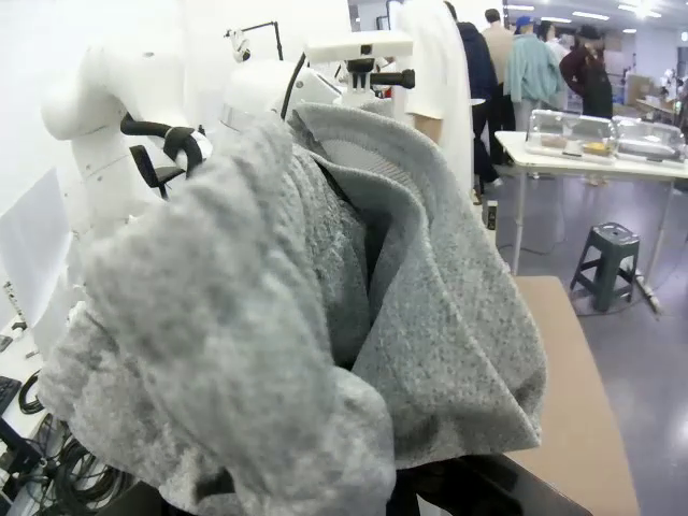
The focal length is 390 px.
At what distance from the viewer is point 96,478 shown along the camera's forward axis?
0.615 m

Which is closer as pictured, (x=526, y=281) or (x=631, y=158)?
(x=526, y=281)

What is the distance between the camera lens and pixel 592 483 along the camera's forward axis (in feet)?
1.290

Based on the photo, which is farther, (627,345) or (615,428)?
(627,345)

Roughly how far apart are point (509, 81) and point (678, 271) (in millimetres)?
2265

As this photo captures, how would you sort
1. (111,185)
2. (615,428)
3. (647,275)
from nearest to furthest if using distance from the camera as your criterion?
(615,428)
(111,185)
(647,275)

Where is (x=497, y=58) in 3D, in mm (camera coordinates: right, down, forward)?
(1545, -2122, 3336)

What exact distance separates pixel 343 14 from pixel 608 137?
2.819 m

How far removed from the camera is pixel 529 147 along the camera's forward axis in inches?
64.97

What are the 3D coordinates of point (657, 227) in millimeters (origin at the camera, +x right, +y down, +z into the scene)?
(2641, -346, 2518)

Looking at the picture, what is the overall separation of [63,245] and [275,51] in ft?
6.018

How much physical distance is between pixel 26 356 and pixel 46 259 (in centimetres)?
30.1

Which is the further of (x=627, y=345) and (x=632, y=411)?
(x=627, y=345)

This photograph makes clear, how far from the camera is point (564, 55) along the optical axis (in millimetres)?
3063

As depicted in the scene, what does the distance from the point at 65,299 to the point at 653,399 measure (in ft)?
7.408

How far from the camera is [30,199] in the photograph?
74.9 centimetres

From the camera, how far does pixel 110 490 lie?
595 millimetres

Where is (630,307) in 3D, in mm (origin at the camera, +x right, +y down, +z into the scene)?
(1675, 232, 1841)

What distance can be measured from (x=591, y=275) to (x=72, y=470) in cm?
259.9

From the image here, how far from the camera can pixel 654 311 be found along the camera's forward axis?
1768 millimetres

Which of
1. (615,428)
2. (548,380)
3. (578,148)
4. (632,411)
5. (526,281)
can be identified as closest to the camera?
(615,428)

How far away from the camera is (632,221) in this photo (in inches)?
103.80

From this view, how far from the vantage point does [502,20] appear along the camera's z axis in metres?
3.275
